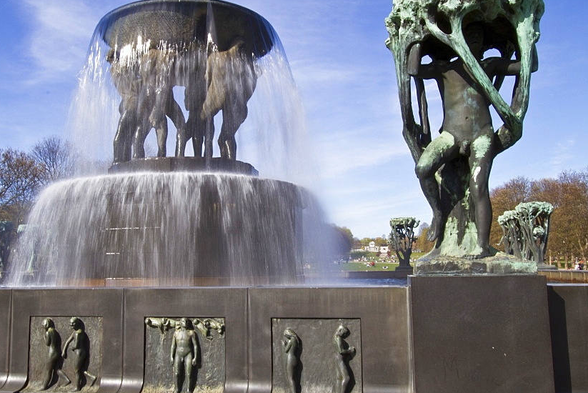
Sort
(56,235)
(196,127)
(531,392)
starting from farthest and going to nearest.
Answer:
(196,127)
(56,235)
(531,392)

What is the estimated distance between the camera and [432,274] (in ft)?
15.2

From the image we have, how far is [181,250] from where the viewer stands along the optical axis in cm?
855

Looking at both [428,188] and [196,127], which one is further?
[196,127]

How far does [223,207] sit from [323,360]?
4495 millimetres

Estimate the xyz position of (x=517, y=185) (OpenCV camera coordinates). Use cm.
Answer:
(2602, -129, 6540)

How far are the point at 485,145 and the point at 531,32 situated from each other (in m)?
1.11

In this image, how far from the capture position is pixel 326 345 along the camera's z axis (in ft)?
15.6

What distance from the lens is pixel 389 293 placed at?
4.67 metres

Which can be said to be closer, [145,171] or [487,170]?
[487,170]

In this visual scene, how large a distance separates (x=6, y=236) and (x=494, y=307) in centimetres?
1269

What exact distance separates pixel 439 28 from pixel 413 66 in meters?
0.42

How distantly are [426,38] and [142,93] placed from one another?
23.9 feet

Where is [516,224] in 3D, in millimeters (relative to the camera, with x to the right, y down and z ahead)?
(9349, 1183, 23594)

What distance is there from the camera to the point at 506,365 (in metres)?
4.30

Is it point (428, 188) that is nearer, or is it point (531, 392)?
point (531, 392)

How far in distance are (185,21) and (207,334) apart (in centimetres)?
756

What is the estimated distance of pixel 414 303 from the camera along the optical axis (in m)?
4.44

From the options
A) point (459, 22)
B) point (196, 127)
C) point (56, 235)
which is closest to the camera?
point (459, 22)

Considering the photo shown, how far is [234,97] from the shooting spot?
442 inches

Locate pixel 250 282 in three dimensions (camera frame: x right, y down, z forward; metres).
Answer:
(-0.70, 1.38, 8.91)

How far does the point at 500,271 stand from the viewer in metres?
4.63

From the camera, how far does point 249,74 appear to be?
37.7 ft
